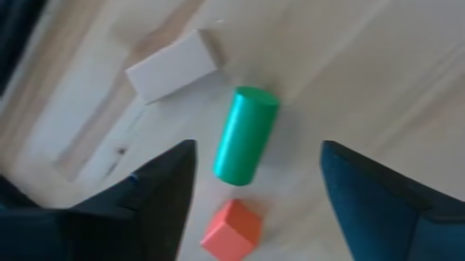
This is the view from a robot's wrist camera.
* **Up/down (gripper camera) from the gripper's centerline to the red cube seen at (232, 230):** down
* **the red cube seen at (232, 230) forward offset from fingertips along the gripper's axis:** 7.0 cm
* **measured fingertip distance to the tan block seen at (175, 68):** 10.7 cm
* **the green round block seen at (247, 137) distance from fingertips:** 7.3 cm
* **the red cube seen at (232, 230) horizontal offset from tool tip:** 1.5 cm to the left
